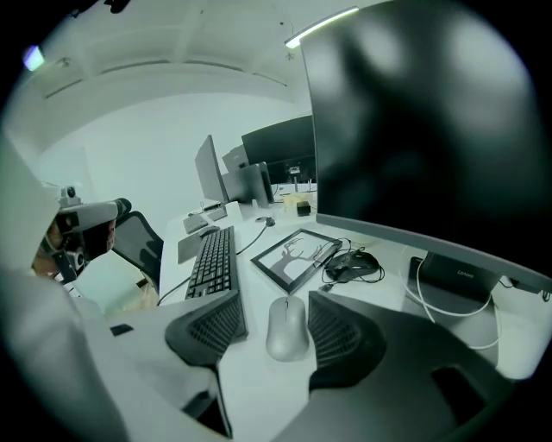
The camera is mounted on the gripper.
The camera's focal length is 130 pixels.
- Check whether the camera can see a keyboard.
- yep
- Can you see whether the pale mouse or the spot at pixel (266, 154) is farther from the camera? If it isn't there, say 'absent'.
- the spot at pixel (266, 154)
